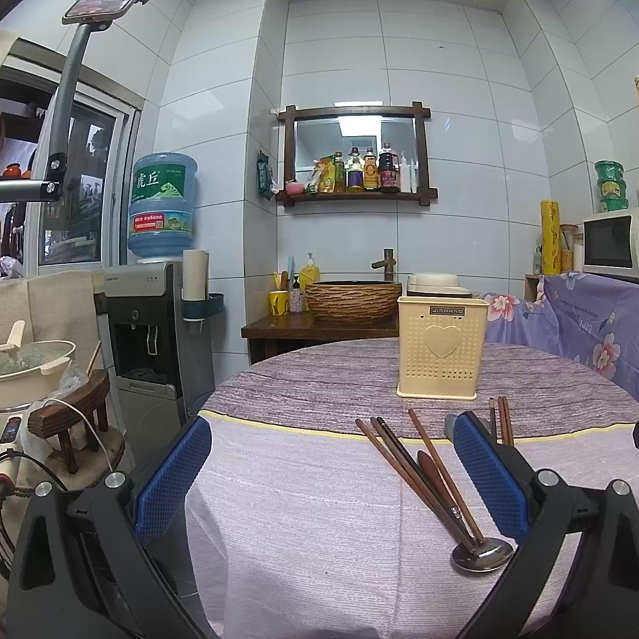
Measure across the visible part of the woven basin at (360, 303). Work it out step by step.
Real size ≈ 14.3 cm
Edge pixels: (353, 281), (353, 322)
Apparent size = 322 - 281 = 41 px
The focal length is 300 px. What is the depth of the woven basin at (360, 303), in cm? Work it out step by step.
Depth = focal length × real size / apparent size = 300 × 14.3 / 41 = 104.6 cm
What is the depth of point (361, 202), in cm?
136.1
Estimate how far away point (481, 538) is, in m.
0.171
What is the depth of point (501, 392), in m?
0.448
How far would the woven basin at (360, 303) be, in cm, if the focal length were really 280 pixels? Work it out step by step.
Depth = focal length × real size / apparent size = 280 × 14.3 / 41 = 97.7 cm
